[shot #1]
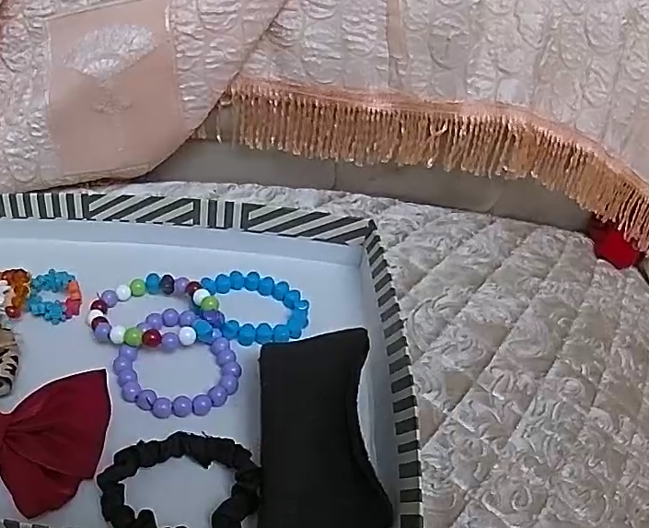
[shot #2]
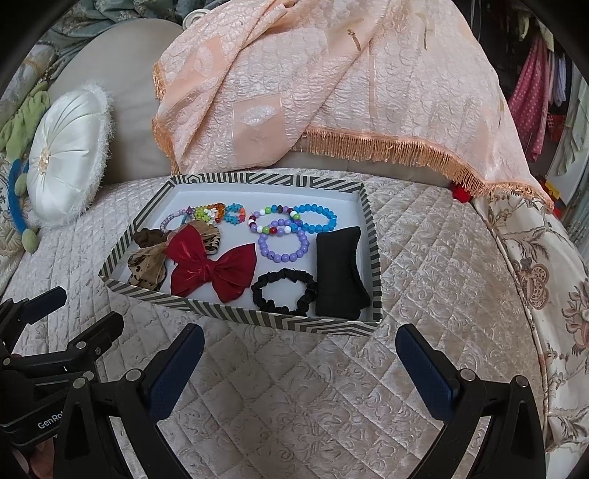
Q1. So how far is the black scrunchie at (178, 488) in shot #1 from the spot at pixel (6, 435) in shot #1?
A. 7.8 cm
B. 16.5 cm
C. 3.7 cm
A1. A. 7.8 cm

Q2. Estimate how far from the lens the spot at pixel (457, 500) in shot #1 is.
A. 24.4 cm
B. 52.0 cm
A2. A. 24.4 cm

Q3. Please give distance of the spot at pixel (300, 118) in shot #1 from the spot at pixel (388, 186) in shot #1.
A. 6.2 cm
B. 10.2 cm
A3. B. 10.2 cm

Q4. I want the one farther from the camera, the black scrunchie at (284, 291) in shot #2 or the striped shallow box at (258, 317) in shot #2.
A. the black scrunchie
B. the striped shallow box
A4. A. the black scrunchie

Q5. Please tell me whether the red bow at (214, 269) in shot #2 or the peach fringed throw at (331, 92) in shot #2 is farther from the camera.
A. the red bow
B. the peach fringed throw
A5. B. the peach fringed throw

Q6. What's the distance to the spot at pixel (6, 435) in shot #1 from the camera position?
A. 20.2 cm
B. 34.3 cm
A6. A. 20.2 cm

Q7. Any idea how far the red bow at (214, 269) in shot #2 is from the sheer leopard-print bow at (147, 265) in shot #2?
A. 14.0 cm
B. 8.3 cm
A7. B. 8.3 cm

